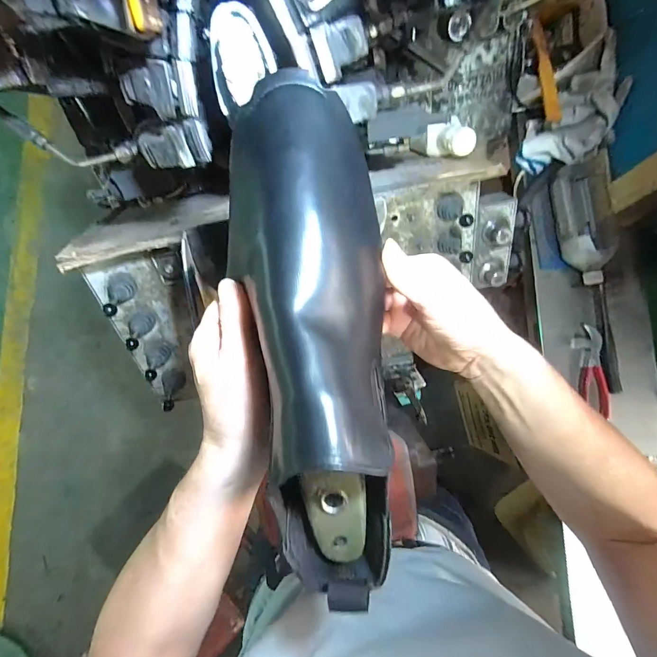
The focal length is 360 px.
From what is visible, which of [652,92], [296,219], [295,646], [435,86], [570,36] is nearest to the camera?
[296,219]

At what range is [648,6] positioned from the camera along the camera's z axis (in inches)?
23.17

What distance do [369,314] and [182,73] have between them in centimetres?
26.6

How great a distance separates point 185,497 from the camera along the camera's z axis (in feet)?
0.85

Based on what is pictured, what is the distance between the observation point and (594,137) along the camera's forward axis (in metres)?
0.68

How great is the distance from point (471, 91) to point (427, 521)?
79.6 cm

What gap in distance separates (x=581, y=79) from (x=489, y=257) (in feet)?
1.17

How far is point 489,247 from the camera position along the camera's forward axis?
0.66 m

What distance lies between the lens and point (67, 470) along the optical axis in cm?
154.5

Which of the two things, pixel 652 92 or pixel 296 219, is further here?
pixel 652 92

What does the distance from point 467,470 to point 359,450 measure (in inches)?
59.95

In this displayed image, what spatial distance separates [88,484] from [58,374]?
497 millimetres

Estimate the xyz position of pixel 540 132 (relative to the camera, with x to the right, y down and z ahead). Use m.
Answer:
(0.441, -0.408, 0.746)

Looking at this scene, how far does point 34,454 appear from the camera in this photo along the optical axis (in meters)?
1.51

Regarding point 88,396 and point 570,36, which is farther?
point 88,396

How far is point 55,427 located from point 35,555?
0.53m

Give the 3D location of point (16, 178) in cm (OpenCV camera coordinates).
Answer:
(-143.9, -68.9, 165.4)

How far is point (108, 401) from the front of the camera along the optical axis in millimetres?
1604

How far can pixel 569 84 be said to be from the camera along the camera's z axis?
0.67 meters

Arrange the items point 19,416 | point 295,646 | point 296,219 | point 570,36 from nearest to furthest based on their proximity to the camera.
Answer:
point 296,219, point 295,646, point 570,36, point 19,416

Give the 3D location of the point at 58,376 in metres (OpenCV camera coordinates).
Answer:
(-1.159, 0.206, 1.538)

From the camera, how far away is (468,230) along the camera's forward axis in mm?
643

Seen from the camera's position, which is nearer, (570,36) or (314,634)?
(314,634)
